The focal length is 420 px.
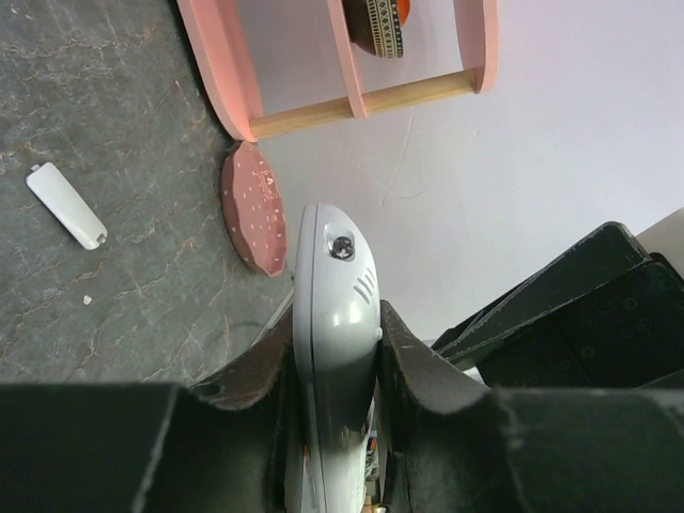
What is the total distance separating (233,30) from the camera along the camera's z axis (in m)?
0.598

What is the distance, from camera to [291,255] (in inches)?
31.73

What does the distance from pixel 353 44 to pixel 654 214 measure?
60.1cm

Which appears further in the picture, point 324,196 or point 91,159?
point 324,196

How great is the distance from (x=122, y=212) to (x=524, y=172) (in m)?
0.635

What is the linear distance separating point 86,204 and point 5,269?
0.269 feet

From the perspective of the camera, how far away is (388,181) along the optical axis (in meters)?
0.753

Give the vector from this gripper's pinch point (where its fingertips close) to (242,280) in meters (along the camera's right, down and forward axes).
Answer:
(-0.138, 0.011, 0.404)

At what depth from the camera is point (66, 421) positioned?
32mm

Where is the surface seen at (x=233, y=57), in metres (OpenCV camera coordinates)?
(-0.160, -0.279, 0.579)

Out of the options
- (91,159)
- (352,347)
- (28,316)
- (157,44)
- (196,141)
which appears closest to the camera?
(352,347)

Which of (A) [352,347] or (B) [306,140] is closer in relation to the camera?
(A) [352,347]

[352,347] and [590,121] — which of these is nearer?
[352,347]

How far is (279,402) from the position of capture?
0.252 ft

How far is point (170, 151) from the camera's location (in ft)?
1.410

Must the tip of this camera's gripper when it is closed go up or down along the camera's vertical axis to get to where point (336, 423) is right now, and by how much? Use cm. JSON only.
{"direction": "down", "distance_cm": 1.9}

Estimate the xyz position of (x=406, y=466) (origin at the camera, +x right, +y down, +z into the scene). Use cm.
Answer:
(1.0, 3.5, 6.9)

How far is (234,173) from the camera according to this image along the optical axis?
1.751ft

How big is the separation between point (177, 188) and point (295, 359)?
38.2 centimetres

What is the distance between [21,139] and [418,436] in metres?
0.309

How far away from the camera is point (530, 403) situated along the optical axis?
0.109 feet

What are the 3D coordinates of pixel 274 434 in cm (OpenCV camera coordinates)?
(-1.3, 3.0, 7.2)

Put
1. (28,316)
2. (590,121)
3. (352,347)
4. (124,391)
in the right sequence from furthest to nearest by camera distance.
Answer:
1. (590,121)
2. (28,316)
3. (352,347)
4. (124,391)

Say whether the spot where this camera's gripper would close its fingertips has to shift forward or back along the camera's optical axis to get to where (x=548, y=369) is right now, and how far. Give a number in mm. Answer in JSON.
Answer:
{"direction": "forward", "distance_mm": 46}

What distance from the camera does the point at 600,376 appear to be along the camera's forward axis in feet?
0.591

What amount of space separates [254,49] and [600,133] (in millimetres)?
593

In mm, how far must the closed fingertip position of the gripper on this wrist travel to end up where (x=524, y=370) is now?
110
